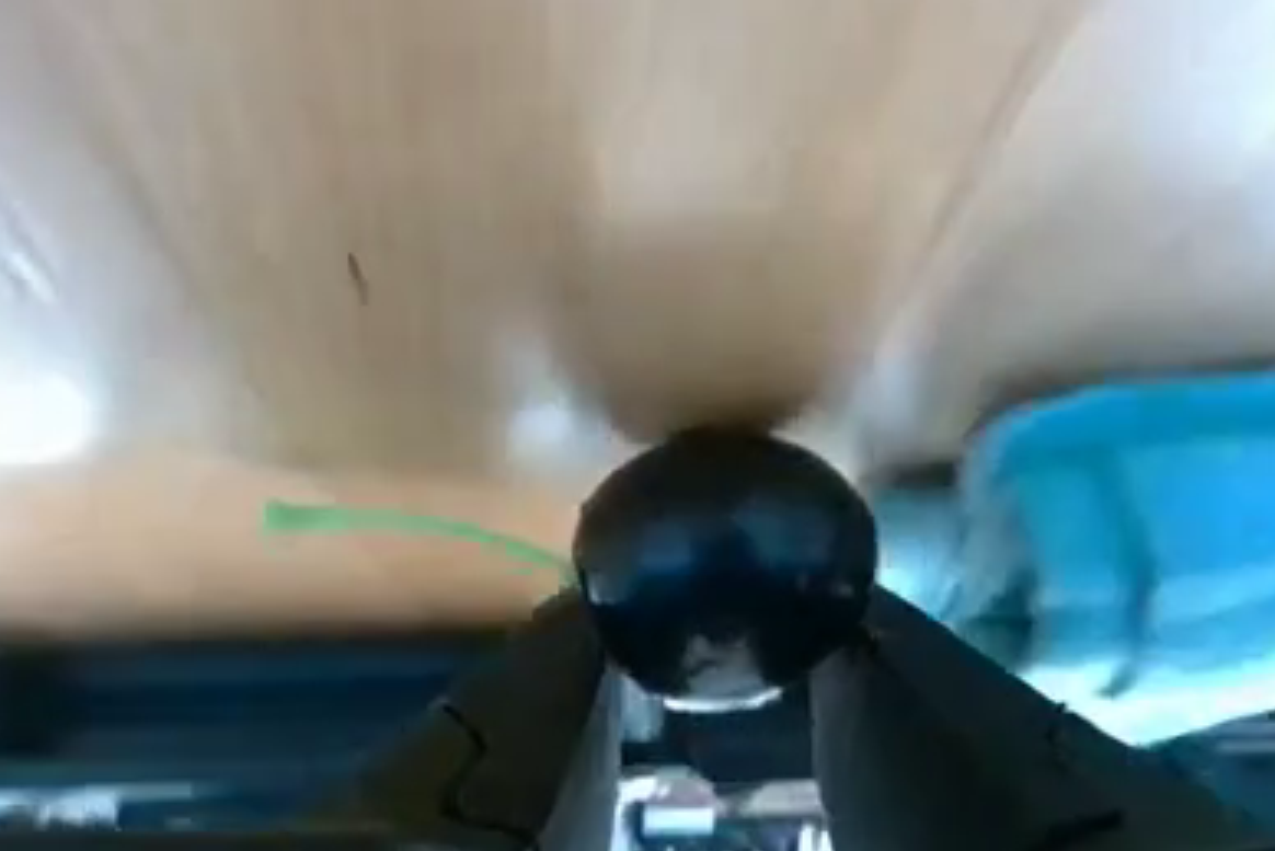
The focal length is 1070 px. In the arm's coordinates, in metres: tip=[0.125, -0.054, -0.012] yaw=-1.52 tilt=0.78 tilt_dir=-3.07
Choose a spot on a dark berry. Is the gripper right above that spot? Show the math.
Dark berry: pixel (727, 553)
Where the gripper would land: (709, 479)
Error right in the image ≈ -0.001 m
Error up in the image ≈ 0.021 m, ignoring height (the point only appears below the landing spot because of the viewpoint)
Image right, in the arm's axes = (cos(yaw), sin(yaw)) = (cos(-1.52), sin(-1.52)) = (0.051, -0.999)
Image up, in the arm's axes = (-sin(yaw), cos(yaw)) = (0.999, 0.051)
Move = error right · image right + error up · image up = -0.001 · (0.051, -0.999) + 0.021 · (0.999, 0.051) = (0.021, 0.002) m
New position = tip + move = (0.125, -0.054) + (0.021, 0.002) = (0.146, -0.052) m
Distance to move = √(0.021² + 0.002²) = 0.021 m
Lined up (within 0.02 m)? 0.021 ≥ 0.02, so no
